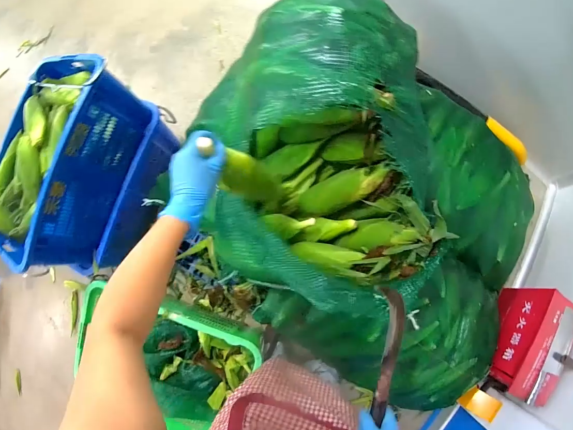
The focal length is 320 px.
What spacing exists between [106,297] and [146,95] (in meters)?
1.351

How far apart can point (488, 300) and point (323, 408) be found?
2.190ft

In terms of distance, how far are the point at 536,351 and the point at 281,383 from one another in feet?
2.537

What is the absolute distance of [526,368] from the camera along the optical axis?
0.674 meters

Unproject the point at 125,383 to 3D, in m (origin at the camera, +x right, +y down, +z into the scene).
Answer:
(-0.142, 0.142, 0.223)

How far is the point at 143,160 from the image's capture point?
105.3cm

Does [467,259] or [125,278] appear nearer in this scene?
[125,278]

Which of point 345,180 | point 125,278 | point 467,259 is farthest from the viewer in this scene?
point 467,259

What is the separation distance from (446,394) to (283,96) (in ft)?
3.167

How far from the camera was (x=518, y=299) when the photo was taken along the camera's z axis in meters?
0.880

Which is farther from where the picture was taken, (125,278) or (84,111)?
(84,111)

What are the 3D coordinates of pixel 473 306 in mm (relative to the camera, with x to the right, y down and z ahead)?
(600, 280, 860)

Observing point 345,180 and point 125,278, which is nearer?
point 125,278

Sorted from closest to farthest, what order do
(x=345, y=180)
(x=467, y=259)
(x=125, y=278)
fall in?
(x=125, y=278)
(x=345, y=180)
(x=467, y=259)

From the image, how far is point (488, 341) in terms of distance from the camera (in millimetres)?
835

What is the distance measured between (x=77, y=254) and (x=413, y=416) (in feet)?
5.114

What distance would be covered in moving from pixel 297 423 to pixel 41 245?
833 millimetres

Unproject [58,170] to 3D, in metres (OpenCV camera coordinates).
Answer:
(-0.634, -0.142, 0.716)

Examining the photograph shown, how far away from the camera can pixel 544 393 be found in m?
0.642

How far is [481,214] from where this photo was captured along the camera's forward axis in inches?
35.03

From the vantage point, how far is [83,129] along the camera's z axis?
761mm

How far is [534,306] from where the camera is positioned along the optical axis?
802mm

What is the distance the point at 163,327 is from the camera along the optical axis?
1.010 m
